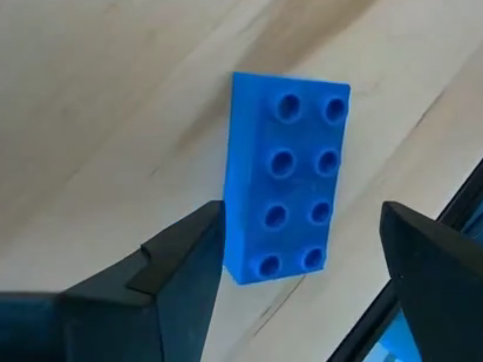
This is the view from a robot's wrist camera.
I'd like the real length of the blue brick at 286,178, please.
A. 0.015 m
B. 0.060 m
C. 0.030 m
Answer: B
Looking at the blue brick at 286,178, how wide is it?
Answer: 0.034 m
